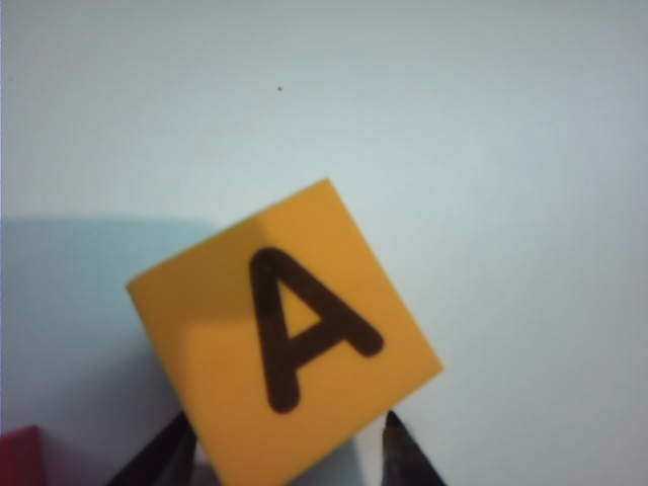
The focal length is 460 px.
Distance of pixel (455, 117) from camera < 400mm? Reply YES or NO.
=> YES.
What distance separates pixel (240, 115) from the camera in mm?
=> Around 158mm.
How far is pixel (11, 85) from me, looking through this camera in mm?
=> 145mm.
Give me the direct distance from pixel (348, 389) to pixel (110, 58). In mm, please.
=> 136mm
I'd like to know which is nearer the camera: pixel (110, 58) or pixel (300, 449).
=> Pixel (300, 449) is closest.
